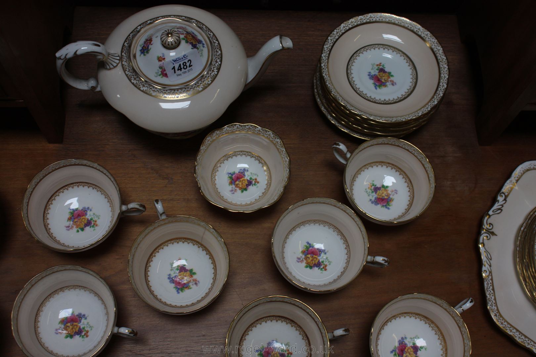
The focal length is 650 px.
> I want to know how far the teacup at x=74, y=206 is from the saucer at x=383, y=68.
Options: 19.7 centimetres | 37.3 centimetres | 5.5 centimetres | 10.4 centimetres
37.3 centimetres
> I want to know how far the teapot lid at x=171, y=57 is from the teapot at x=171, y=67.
1.0 centimetres.
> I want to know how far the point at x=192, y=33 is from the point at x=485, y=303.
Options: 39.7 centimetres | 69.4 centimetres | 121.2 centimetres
39.7 centimetres
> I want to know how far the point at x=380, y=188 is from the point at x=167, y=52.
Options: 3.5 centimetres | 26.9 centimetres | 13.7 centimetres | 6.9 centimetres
26.9 centimetres
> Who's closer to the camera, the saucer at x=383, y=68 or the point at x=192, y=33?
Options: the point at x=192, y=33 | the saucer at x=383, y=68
the point at x=192, y=33
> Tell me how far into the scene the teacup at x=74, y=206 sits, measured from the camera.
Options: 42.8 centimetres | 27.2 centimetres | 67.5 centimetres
67.5 centimetres
